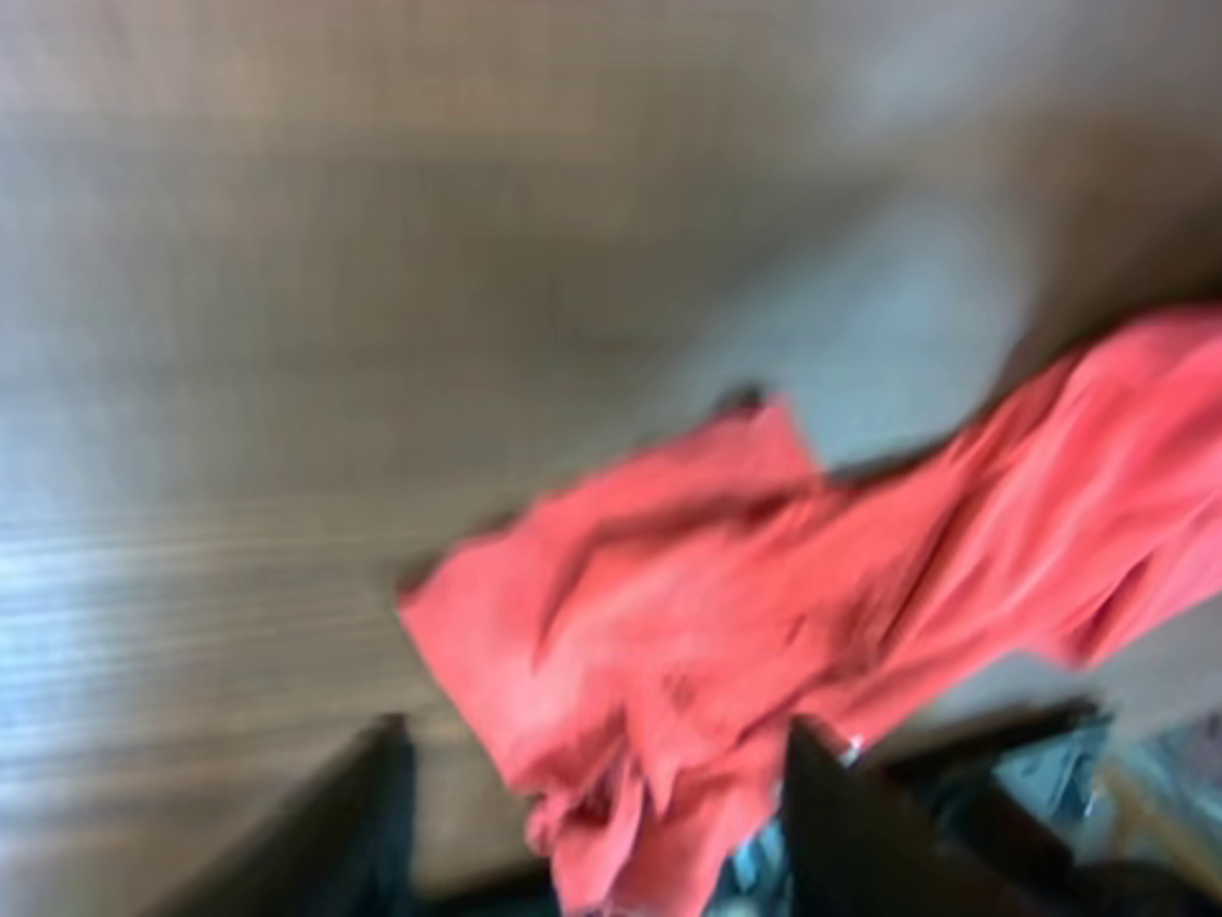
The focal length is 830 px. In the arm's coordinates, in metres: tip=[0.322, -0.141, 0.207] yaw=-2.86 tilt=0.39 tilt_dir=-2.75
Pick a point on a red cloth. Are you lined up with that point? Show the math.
Red cloth: at (719, 594)
Spot straight below the gripper: (359, 314)
Error right in the picture ≈ 0.153 m
Error up in the picture ≈ -0.150 m
Picture right, in the arm's axes = (cos(yaw), sin(yaw)) = (cos(-2.86), sin(-2.86)) = (-0.961, -0.278)
Picture up, in the arm's axes = (-sin(yaw), cos(yaw)) = (0.278, -0.961)
Move = error right × picture right + error up × picture up = 0.153 × (-0.961, -0.278) + (-0.150) × (0.278, -0.961) = (-0.189, 0.102) m
Target = tip + move = (0.322, -0.141) + (-0.189, 0.102) = (0.133, -0.039) m
Length of the move = √((-0.189)² + 0.102²) = 0.215 m
Lined up (within 0.02 m)? 0.215 ≥ 0.02, so no
